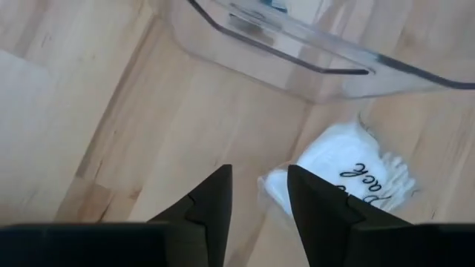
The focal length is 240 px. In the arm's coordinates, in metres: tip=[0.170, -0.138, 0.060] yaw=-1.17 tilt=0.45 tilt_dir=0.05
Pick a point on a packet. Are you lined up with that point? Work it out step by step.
Packet: at (349, 174)
Spot straight below the gripper: (237, 168)
Offset right in the picture ≈ 0.072 m
Offset up in the picture ≈ -0.004 m
Picture right, in the arm's axes = (cos(yaw), sin(yaw)) = (cos(-1.17), sin(-1.17)) = (0.390, -0.921)
Picture up, in the arm's axes = (-sin(yaw), cos(yaw)) = (0.921, 0.390)
Move = offset right × picture right + offset up × picture up = 0.072 × (0.390, -0.921) + (-0.004) × (0.921, 0.390) = (0.024, -0.068) m
Target = tip + move = (0.170, -0.138) + (0.024, -0.068) = (0.194, -0.206) m
Length of the move = √(0.024² + (-0.068)²) = 0.072 m
Lined up (within 0.02 m)? 0.072 ≥ 0.02, so no
